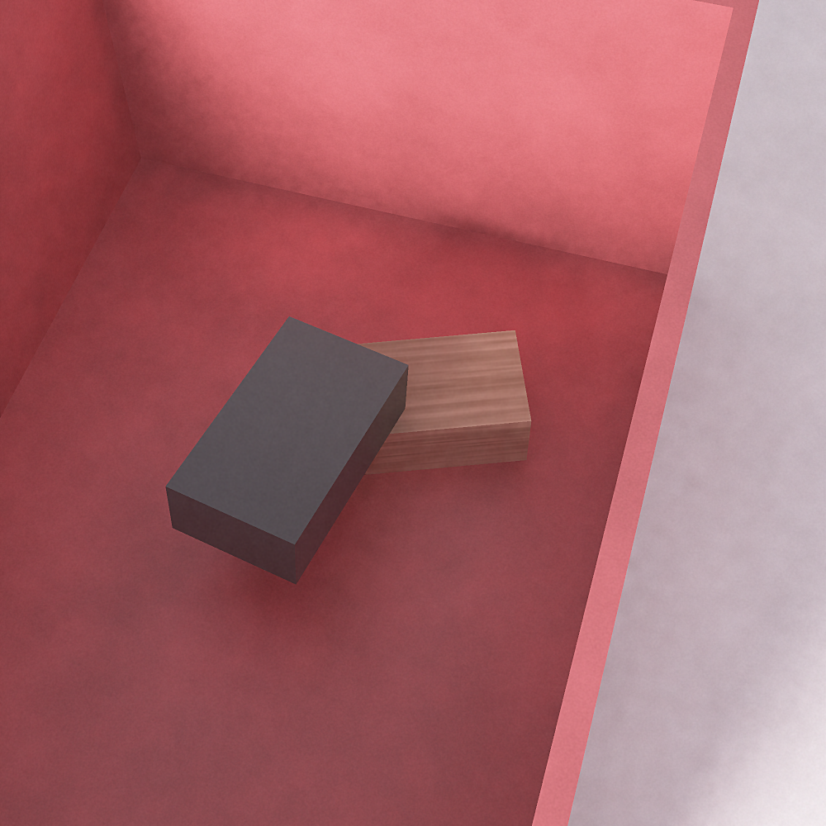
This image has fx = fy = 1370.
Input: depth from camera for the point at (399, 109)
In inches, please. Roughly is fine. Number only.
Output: 25
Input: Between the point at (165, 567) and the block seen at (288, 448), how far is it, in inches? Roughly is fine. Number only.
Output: 4
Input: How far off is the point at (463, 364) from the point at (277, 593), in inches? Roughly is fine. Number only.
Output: 5
